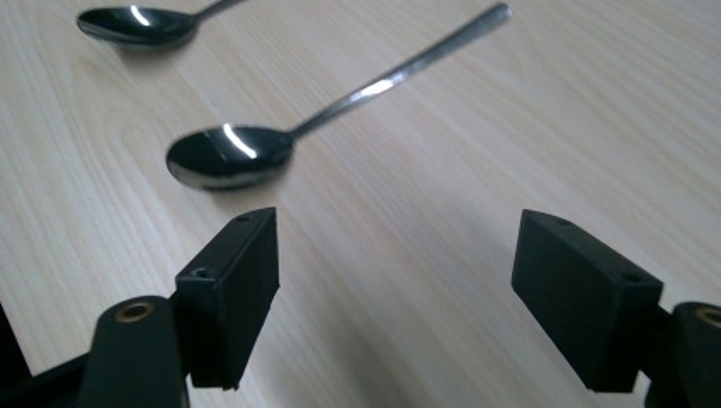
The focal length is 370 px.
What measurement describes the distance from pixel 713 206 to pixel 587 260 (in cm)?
13.4

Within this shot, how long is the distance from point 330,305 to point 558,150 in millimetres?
121

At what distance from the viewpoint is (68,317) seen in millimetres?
138

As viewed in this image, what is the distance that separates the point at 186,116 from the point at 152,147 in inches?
0.81

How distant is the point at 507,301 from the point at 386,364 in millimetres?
52

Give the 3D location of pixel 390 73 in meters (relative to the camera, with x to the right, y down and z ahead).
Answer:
(0.015, -0.064, 0.181)

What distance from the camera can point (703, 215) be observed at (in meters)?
0.15

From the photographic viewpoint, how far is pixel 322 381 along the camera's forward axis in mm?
130

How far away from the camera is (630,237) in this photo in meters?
0.15

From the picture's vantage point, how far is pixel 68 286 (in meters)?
0.14

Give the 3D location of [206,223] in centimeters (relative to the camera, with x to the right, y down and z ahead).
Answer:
(-6.3, 0.8, 15.2)

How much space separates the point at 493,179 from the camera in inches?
6.30

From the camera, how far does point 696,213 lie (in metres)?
0.15

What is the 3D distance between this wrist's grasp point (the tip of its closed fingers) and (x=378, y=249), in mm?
38

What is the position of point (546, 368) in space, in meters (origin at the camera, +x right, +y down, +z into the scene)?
(0.067, 0.059, 0.132)

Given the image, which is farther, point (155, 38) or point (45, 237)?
point (155, 38)

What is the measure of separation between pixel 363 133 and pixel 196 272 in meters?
0.12

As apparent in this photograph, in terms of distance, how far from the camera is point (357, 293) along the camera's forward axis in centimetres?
14.2

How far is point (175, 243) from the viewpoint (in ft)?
0.49

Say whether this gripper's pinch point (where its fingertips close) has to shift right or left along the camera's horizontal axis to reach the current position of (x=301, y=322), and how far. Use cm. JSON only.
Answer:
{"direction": "left", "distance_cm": 3.0}

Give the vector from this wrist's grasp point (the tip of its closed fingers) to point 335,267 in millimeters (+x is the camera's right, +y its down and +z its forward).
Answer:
(-18, 19, 33)

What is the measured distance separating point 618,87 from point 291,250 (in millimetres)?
174

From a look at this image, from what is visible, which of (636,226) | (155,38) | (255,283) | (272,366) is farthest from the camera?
(155,38)

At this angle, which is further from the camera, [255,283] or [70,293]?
[70,293]

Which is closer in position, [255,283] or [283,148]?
[255,283]

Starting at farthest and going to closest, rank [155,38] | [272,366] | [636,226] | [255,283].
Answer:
[155,38] → [636,226] → [272,366] → [255,283]

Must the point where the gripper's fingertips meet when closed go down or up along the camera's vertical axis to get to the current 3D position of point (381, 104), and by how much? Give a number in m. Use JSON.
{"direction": "up", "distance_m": 0.053}
